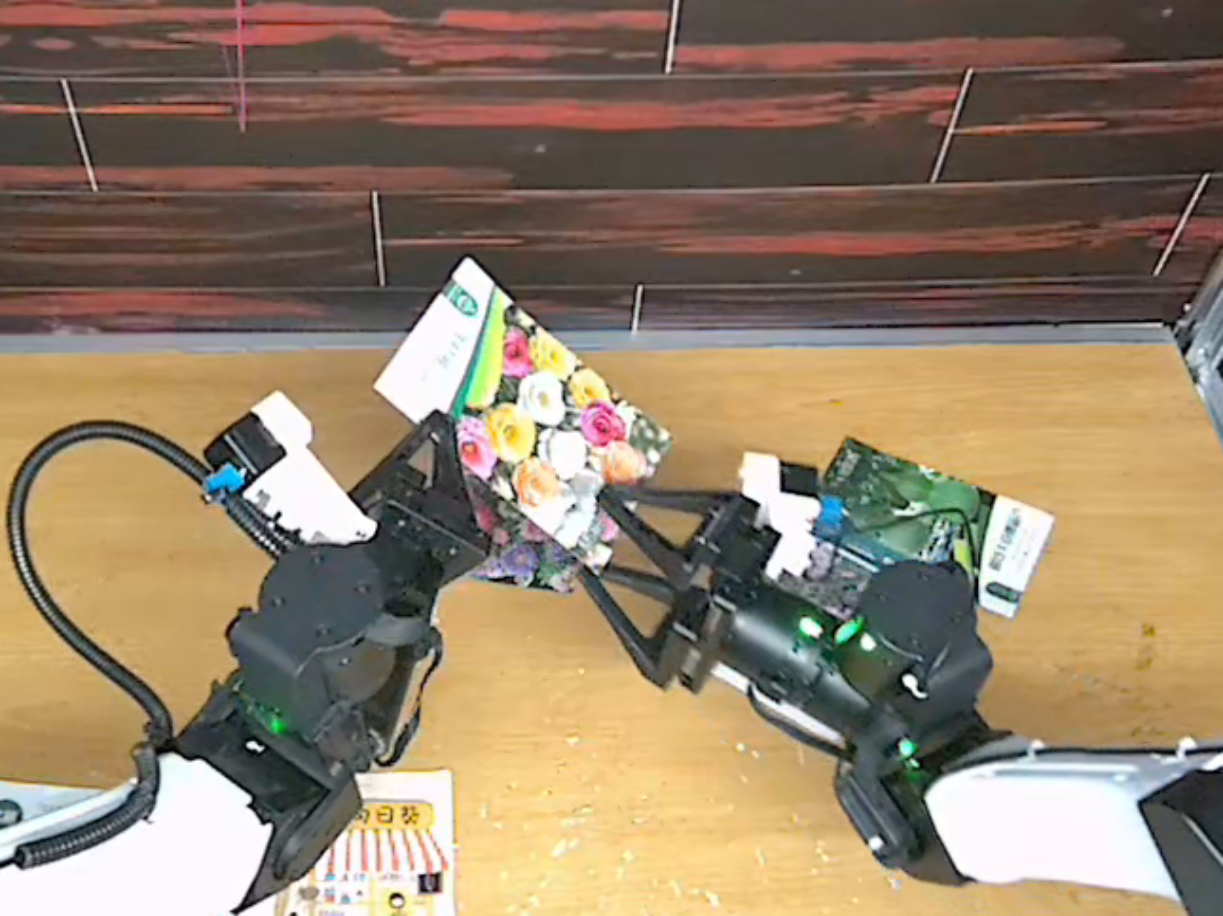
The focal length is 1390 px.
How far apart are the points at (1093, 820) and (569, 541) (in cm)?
32.5
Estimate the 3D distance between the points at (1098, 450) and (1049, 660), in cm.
22.6
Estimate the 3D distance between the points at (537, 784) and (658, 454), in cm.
25.6
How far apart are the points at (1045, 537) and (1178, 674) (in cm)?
13.6
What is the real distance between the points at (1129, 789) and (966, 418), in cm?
64.6
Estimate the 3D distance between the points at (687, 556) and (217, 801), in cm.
28.2
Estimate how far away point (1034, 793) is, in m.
0.62
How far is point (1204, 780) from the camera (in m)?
0.52
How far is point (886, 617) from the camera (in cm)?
69.4
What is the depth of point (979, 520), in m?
1.09
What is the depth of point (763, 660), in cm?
76.9
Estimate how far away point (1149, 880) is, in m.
0.57
